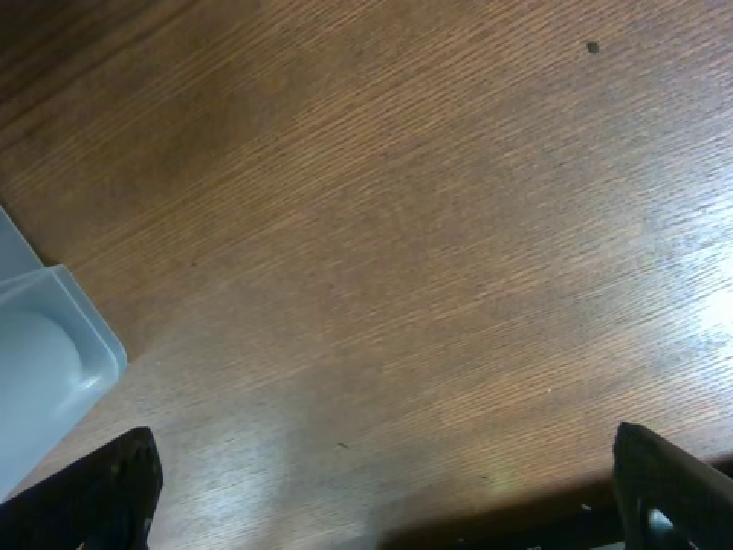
### Could you estimate how far the point at (631,280) is from the camera?
~22.6 centimetres.

### distance camera the point at (553,330)
~24.1 centimetres.

### What's the z-distance of the point at (603,71) from the camera?
~20.0 centimetres.

### Give the depth of the point at (487,220) relative to the camera.
~22.9 centimetres.

